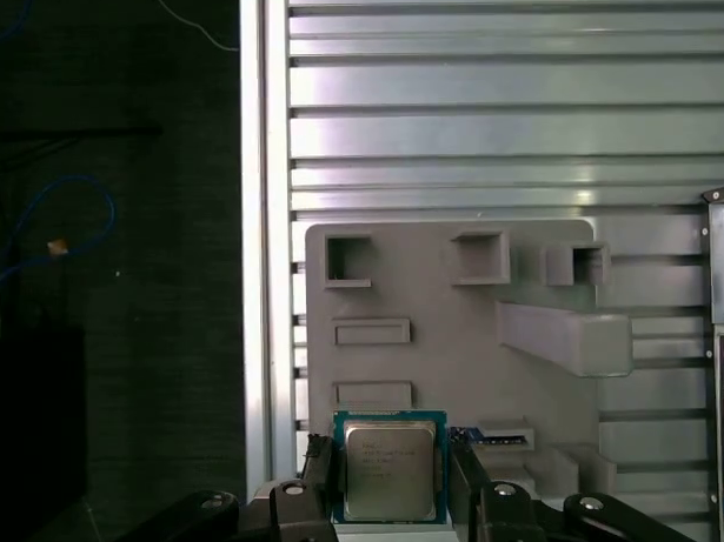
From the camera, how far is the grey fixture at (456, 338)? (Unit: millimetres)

348

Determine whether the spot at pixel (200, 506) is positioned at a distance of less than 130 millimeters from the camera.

Yes.

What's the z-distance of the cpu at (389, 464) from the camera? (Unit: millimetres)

148

